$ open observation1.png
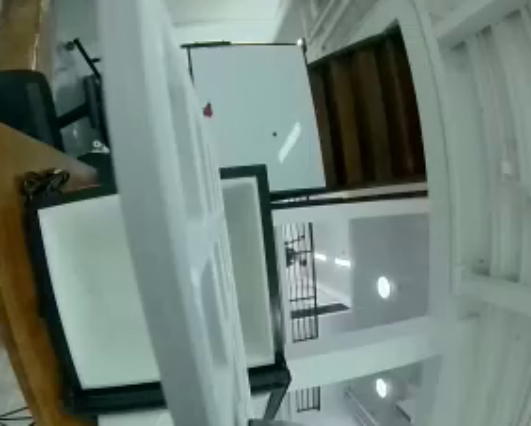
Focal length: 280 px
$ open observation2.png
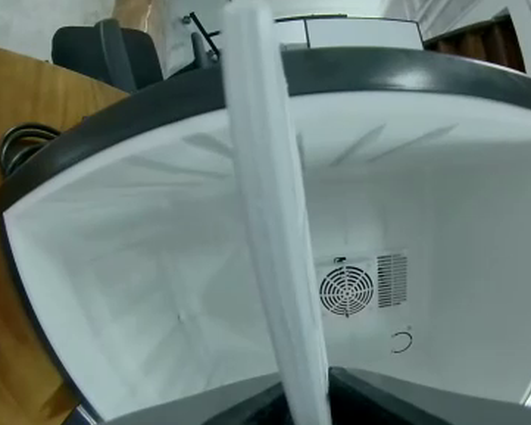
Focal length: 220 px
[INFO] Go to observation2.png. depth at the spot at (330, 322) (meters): 0.30
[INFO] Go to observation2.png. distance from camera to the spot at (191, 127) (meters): 0.10
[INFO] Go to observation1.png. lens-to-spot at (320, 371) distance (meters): 1.48
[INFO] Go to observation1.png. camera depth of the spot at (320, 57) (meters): 2.54
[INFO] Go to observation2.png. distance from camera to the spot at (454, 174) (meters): 0.21
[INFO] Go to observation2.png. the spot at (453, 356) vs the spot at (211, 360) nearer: spot at (453, 356)
